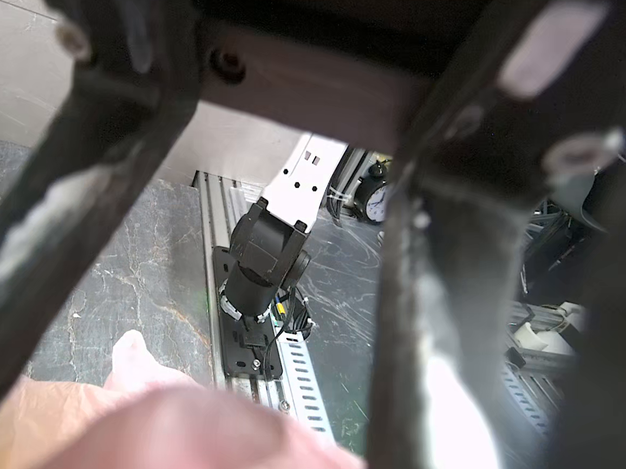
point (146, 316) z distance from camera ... 16 inches.
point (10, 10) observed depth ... 18 inches.
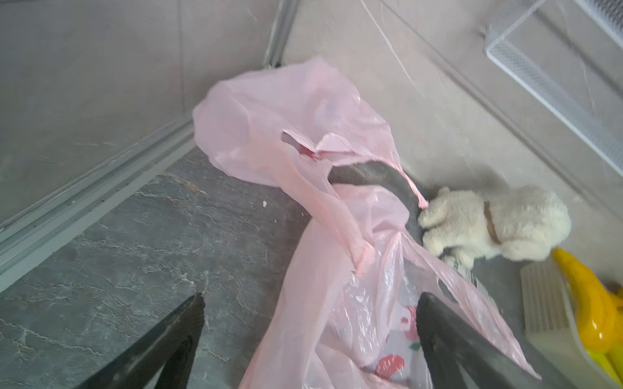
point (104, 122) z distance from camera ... 12 inches.
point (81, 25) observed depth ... 8 inches.
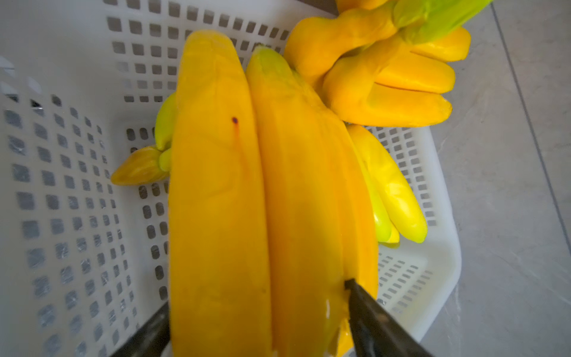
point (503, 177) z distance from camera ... 9 inches.
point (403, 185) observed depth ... 7 inches.
